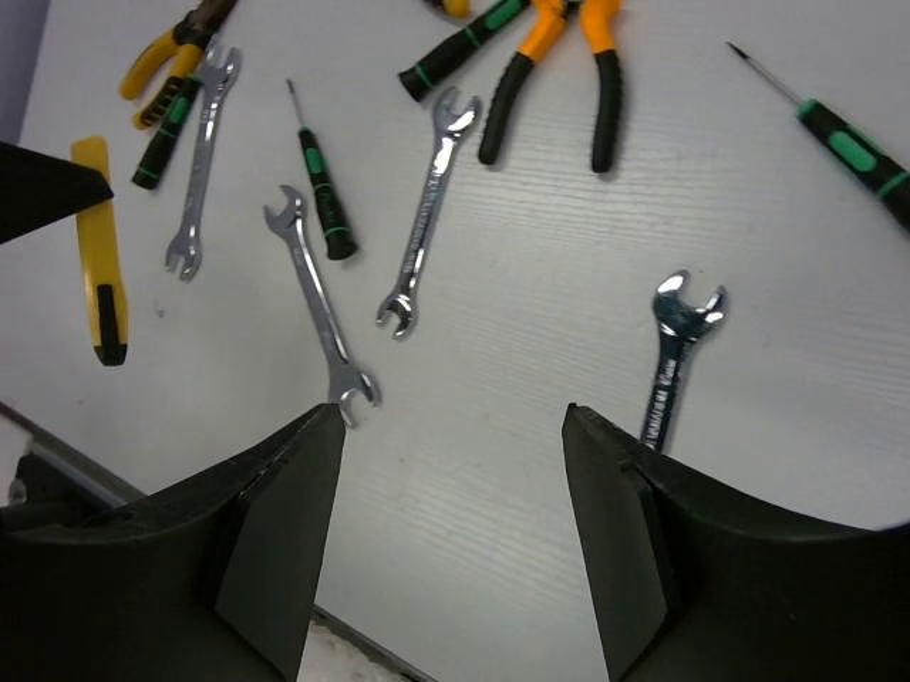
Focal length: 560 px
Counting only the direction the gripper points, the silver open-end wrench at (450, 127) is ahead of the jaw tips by two hundred twenty-four millimetres.
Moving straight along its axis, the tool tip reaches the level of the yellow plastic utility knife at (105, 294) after ninety-seven millimetres.
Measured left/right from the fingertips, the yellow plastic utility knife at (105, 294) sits one hundred fifty-seven millimetres left.
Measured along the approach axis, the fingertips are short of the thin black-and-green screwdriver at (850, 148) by one hundred twenty-six millimetres.
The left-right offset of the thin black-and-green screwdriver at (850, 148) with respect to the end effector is one hundred sixty-three millimetres right.
